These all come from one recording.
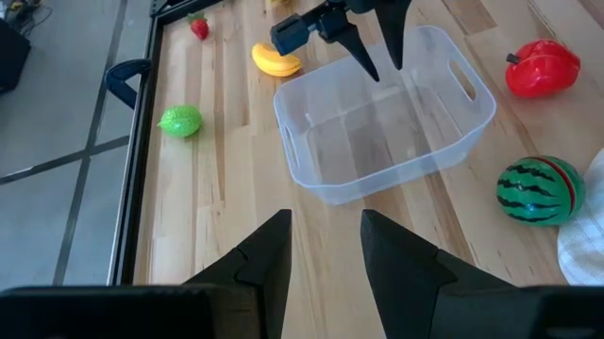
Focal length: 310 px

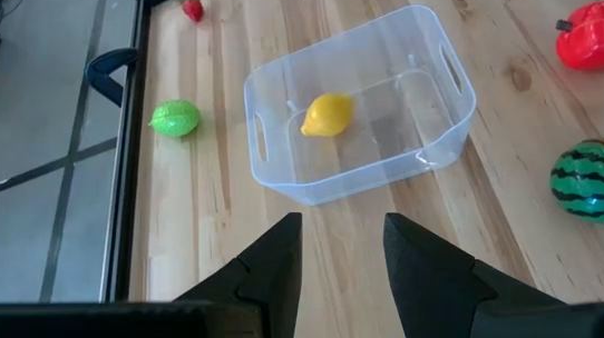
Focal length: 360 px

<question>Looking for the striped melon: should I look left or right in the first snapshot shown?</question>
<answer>right</answer>
